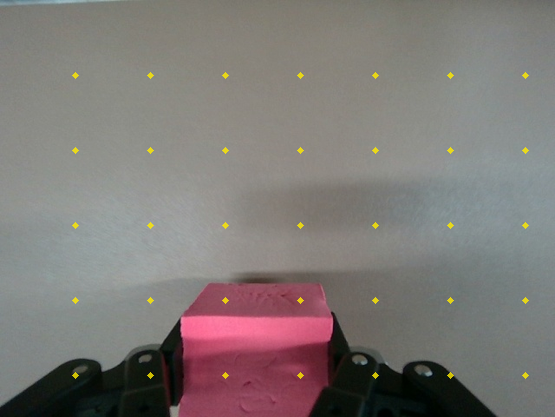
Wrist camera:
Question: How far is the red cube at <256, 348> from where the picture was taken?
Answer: Around 0.131 m

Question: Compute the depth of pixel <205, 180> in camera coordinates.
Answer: Around 0.218 m

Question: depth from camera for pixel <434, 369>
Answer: Around 0.106 m

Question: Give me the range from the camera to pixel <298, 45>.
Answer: Around 0.222 m

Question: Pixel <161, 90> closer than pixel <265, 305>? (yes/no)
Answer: No

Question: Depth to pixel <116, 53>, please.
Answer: Around 0.220 m

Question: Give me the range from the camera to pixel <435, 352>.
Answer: Around 0.217 m

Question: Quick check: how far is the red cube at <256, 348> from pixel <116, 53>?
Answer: Around 0.207 m

